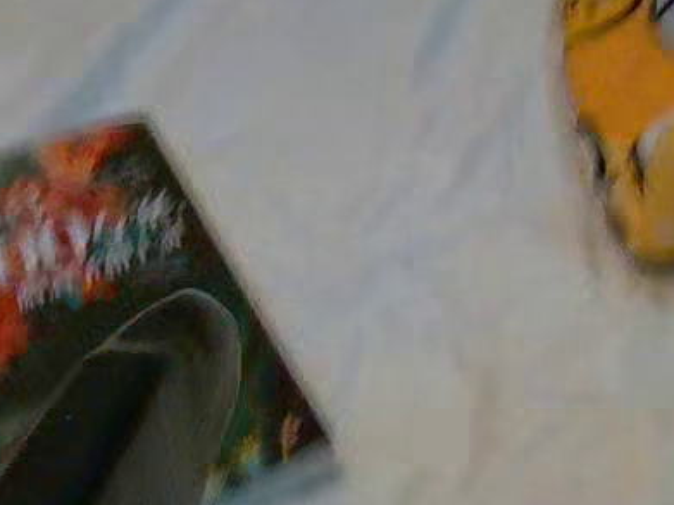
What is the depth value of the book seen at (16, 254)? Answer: 0.277 metres
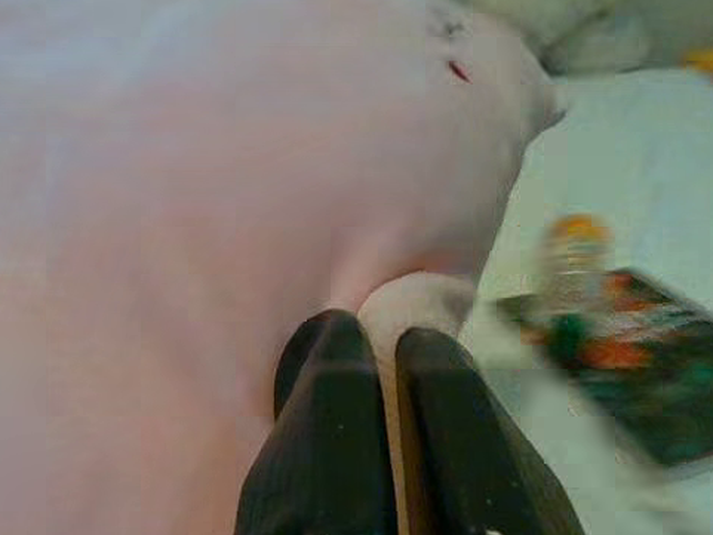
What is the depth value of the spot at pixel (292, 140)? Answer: 0.137 metres
